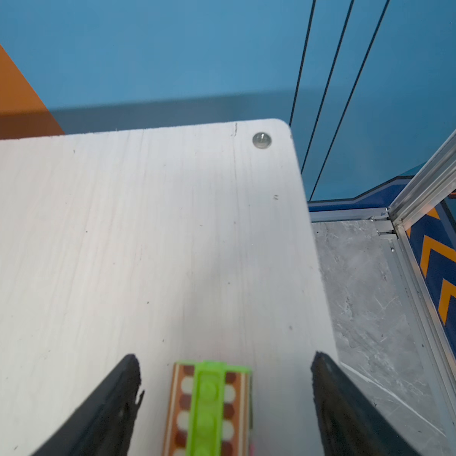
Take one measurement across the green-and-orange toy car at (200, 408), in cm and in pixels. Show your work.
Real size ≈ 2.4 cm
Edges: (168, 408), (250, 408)
Apparent size = 250 - 168 = 82 px
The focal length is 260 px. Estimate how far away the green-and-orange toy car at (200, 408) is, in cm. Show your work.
Distance from the camera = focal length × real size / apparent size = 260 × 2.4 / 82 = 7.6 cm
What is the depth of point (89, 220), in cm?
14.7
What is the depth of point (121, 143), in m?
0.174
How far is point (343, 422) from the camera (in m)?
0.071
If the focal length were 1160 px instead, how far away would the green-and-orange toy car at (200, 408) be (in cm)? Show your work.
Distance from the camera = focal length × real size / apparent size = 1160 × 2.4 / 82 = 34.0 cm
